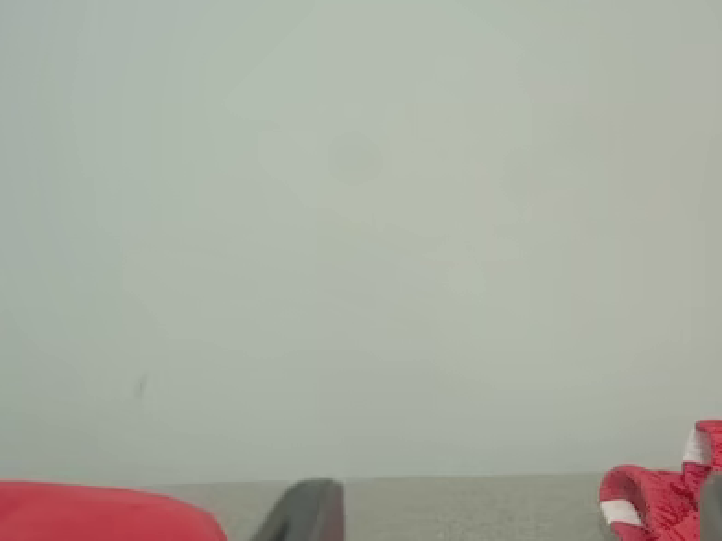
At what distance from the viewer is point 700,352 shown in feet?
1.800

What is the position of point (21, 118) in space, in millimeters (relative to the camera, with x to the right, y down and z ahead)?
(-182, -79, 568)

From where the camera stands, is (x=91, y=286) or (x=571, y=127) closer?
(x=571, y=127)

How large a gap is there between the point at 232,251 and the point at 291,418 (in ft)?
0.357

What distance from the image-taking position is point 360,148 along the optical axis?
55.0 centimetres

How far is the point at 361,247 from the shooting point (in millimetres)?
561

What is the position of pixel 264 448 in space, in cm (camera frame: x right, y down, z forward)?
(-6.3, 11.4, 59.4)

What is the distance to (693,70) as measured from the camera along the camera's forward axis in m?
0.517

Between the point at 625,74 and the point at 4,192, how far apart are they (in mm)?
360

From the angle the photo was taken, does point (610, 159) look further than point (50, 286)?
No

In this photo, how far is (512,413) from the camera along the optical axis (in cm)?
57.1

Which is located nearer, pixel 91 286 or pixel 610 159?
pixel 610 159

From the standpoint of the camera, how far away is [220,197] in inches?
22.23

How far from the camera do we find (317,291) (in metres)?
0.569

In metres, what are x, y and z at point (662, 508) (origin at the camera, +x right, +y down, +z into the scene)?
(0.112, 0.086, 0.313)

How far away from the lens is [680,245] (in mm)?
537

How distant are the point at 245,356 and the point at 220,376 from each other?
2.2 centimetres

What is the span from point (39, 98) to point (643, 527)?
412 mm

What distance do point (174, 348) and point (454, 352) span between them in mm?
172

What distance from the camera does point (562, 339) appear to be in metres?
0.557

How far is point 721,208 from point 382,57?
0.215 m
